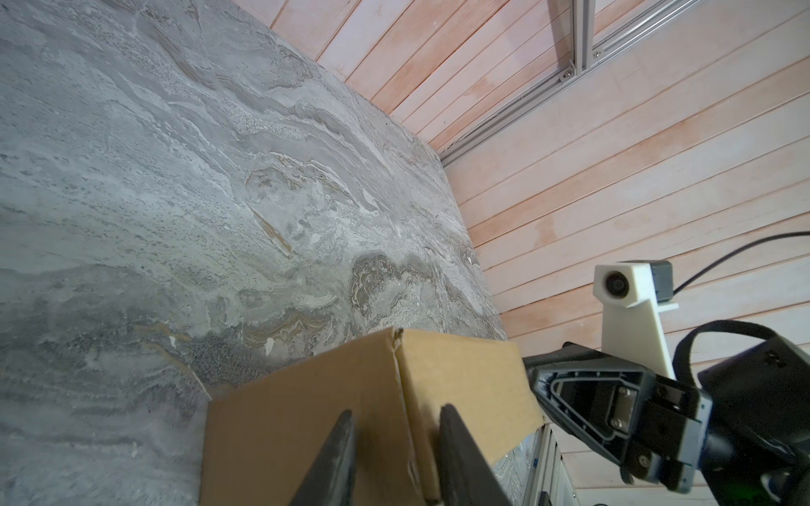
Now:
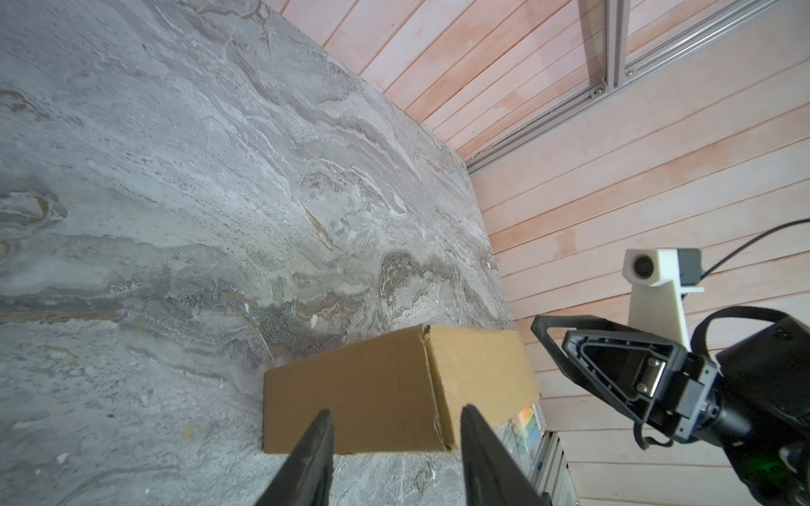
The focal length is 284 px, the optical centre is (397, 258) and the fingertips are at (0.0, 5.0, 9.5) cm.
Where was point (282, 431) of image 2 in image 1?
[218, 495]
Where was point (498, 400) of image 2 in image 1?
[493, 427]
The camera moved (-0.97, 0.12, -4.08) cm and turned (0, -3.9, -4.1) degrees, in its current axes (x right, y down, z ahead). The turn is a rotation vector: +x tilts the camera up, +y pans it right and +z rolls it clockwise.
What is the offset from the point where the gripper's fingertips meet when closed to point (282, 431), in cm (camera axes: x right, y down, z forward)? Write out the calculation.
Same point in image 1: (218, 495)
Lens distortion: small
Corrected for the turn = (218, 495) rotated by (0, 3.9, 4.1) degrees = (228, 473)
Parallax in x = 228 − 282 = -54 px
Pixels from centre = 228 − 397 = -169 px
Depth = (focal length × move right − pixels from centre × move ahead) / parallax = (284 × (-0.97) − (-169) × (-4.08)) / (-54) = (-275.48 − 689.52) / (-54) = -965 / (-54) = 17.9 cm
Right of the camera ≈ -7.2 cm
Down from the camera ≈ 10.2 cm
Offset = (right, down, depth) − fingertips = (-7.2, 10.2, 17.9) − (0.0, 5.0, 9.5) = (-7.2, 5.2, 8.4) cm
Would the fingertips close on that exact spot? no
